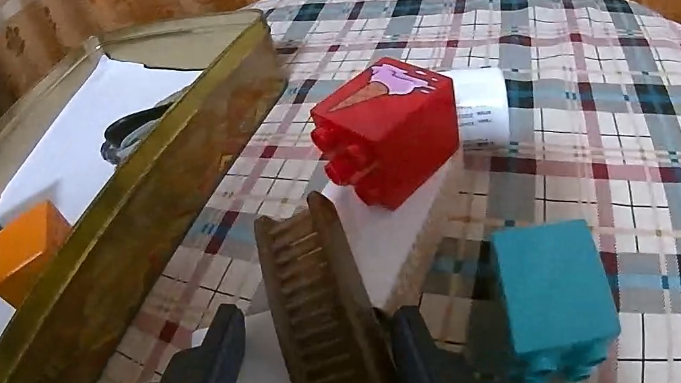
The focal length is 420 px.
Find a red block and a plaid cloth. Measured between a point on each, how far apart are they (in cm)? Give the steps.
Red block: pixel (386, 129), depth ≈ 11.8 cm
Plaid cloth: pixel (667, 217), depth ≈ 12.2 cm
Difference across the image ≈ 12.4 cm
Depth difference = 12.2 - 11.8 = 0.4 cm
Straight-line distance = sqrt(difference across the image^2 + depth difference^2) = sqrt(12.4^2 + 0.4^2) = 12.4 cm
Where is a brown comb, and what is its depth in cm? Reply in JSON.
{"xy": [331, 336], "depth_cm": 10.2}
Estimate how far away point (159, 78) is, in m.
0.300
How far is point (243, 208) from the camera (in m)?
0.199
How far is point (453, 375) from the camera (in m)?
0.084
